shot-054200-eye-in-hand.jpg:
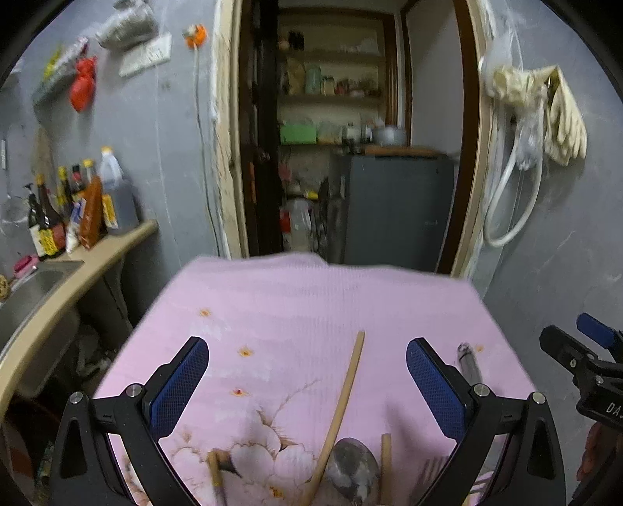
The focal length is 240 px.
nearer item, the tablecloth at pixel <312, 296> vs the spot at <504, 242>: the tablecloth at pixel <312, 296>
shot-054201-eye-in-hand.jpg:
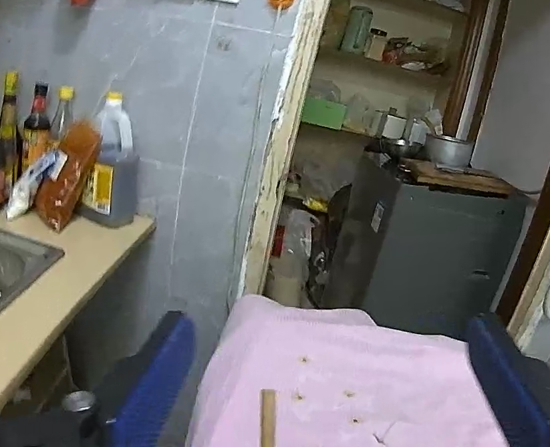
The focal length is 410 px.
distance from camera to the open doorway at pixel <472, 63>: 70.7 inches
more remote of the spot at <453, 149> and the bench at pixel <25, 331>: the spot at <453, 149>
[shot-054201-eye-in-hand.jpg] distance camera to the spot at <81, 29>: 29.1 inches
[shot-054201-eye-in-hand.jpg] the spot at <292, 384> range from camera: 18.9 inches
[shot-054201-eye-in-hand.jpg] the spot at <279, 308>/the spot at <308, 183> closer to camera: the spot at <279, 308>
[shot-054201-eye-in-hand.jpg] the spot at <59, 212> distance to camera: 27.7 inches
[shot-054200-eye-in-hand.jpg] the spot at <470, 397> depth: 2.4 inches
